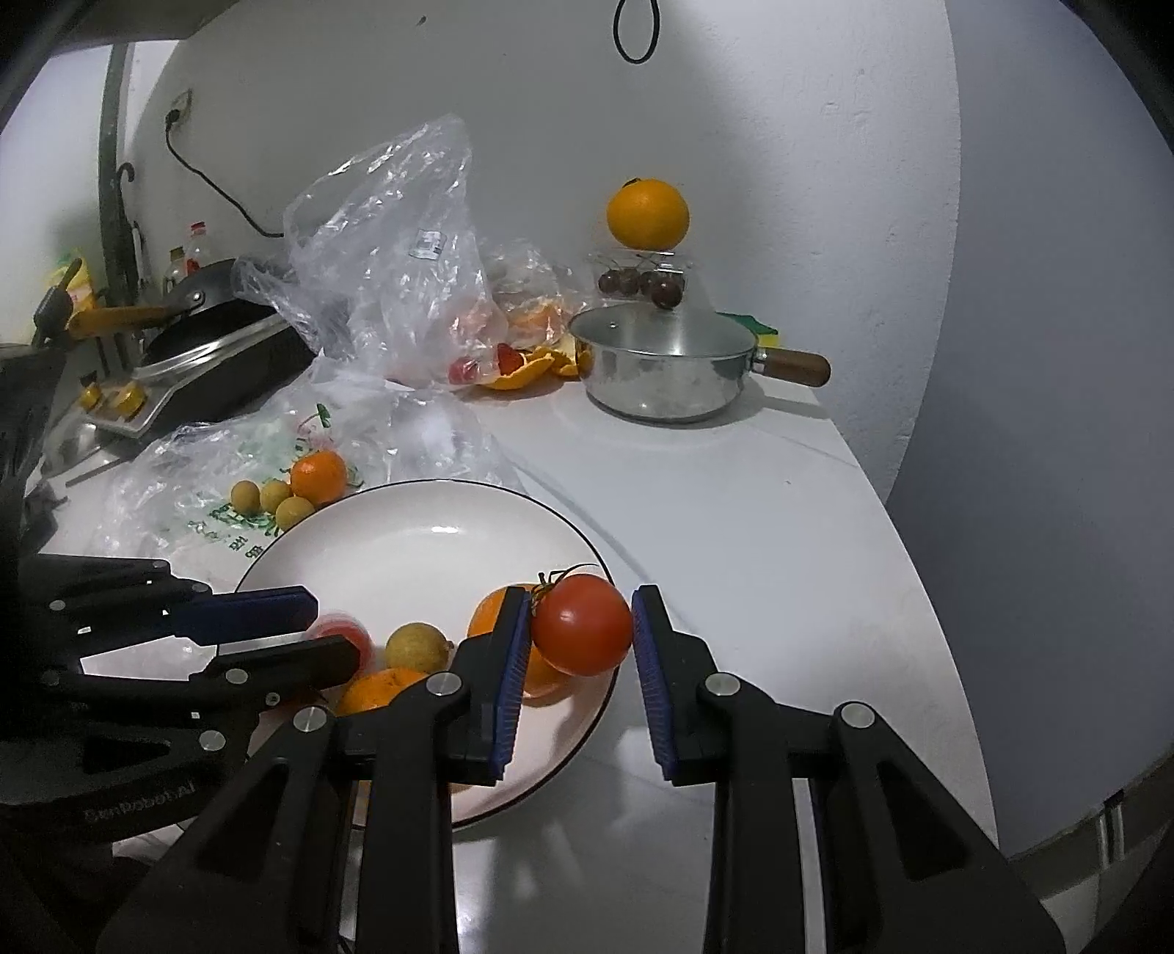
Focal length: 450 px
- Relative position in the image: is the red tomato located at <580, 627> right or left of the white plate located at <393, 555>?
- right
- Based on the photo, is the red tomato located at <580, 627> too wide to grip with fingers that open to 0.5 inches? Answer yes or no.
- yes
- Relative to where the plastic bag located at <381, 236> is, is the red tomato located at <580, 627> closer to the lens or farther from it?
- closer
- In the wrist camera's frame, what's the left/right, up/down and forward/back translation from the orange located at <320, 475> to the red tomato located at <580, 627>?
- right by 6.7 inches / down by 1.6 inches / back by 5.9 inches
- To reach the white plate located at <393, 555>, which is stationary, would the plastic bag located at <381, 236> move closer to the camera or farther from the camera?
- closer
- Is the plastic bag located at <381, 236> to the right of the red tomato located at <580, 627> or to the left of it, in the image?
- left
- Against the plastic bag located at <381, 236>, is the red tomato located at <580, 627> down or up in the picture?
- down
- With the white plate located at <393, 555> as the fixed target, is the plastic bag located at <381, 236> moved down or up in the image?
- down
